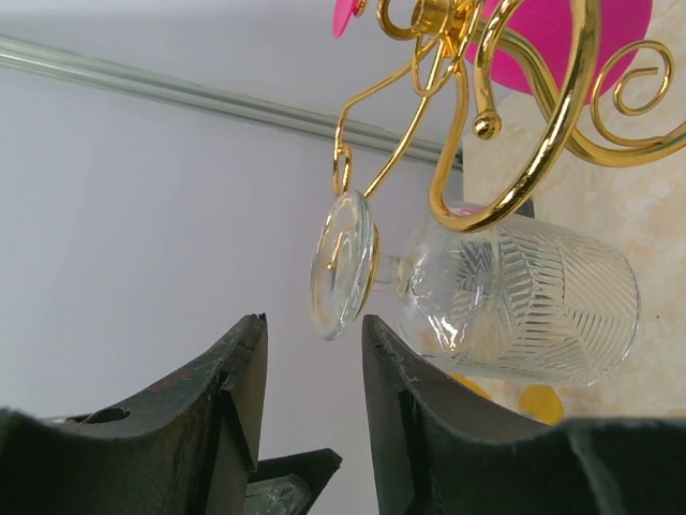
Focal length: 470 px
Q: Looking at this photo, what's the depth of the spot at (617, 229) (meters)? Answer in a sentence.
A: The distance from the camera to the spot at (617, 229) is 0.481 meters.
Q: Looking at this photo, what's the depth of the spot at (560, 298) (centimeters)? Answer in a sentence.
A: The z-distance from the camera to the spot at (560, 298) is 16.8 centimeters.
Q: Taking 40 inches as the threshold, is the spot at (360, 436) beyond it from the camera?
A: No
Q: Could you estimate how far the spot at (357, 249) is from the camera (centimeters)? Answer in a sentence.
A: Looking through the camera, the spot at (357, 249) is about 16.2 centimeters away.
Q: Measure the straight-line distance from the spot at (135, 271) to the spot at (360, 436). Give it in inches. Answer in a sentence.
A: The estimated distance from the spot at (360, 436) to the spot at (135, 271) is 15.8 inches.
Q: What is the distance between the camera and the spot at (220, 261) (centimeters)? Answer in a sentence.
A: The camera is separated from the spot at (220, 261) by 68.4 centimeters.
